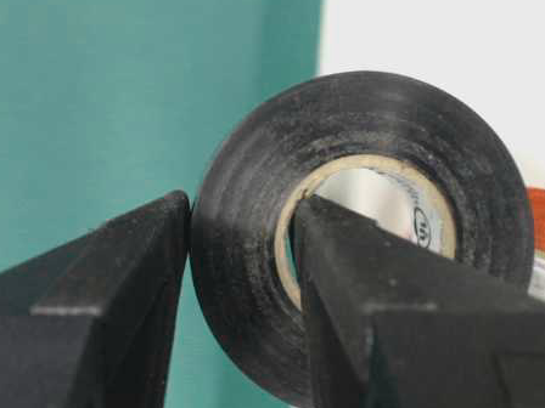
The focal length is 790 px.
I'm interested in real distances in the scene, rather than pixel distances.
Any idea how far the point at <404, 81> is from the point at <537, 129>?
about 12.9 cm

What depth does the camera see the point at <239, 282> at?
about 15.4 cm

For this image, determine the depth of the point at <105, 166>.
about 23.1 cm

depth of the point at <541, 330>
about 8.5 cm

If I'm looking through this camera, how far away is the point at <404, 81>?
about 15.5 cm

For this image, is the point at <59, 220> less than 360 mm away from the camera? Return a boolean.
true

